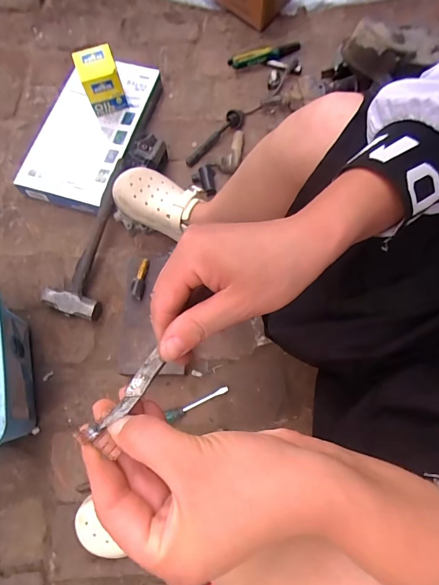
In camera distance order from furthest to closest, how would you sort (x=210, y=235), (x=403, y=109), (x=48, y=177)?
(x=48, y=177) → (x=403, y=109) → (x=210, y=235)

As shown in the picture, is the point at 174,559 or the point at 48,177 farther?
the point at 48,177

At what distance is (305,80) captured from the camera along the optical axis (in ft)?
2.811

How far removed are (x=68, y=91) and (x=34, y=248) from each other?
0.364 m

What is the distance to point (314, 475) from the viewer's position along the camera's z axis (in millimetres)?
179

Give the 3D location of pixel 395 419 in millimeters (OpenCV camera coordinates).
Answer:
(180, 129, 378)

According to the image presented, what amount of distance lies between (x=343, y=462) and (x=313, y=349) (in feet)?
0.830

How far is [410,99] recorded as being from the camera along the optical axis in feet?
0.863

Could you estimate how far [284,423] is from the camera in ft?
2.327

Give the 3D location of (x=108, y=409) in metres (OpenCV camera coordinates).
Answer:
(-0.064, 0.067, 0.213)

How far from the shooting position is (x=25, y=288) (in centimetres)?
75.9

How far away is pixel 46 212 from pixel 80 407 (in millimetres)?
409

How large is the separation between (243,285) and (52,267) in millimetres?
646

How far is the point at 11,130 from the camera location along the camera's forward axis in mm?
845

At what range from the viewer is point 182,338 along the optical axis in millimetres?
224

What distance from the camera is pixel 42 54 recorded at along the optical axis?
889 mm

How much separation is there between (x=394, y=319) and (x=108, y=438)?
32.3 cm

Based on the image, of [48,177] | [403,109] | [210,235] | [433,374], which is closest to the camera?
[210,235]

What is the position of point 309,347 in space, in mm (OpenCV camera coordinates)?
(109, 67, 449)

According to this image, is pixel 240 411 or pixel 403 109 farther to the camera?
pixel 240 411

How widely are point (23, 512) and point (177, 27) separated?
3.616 ft

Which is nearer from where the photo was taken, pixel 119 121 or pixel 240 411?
pixel 240 411

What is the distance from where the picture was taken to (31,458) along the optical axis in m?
0.655
